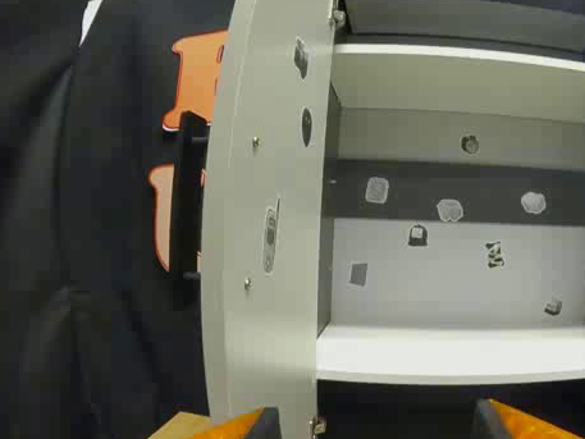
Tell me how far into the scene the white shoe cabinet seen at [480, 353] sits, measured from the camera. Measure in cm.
~46.2 centimetres.
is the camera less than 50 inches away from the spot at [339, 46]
Yes.
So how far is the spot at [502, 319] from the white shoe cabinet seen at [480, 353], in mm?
~204 millimetres.
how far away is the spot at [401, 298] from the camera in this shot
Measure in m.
~0.666 metres.
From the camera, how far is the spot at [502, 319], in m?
~0.625 metres.
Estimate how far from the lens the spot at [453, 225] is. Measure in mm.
~654 millimetres.
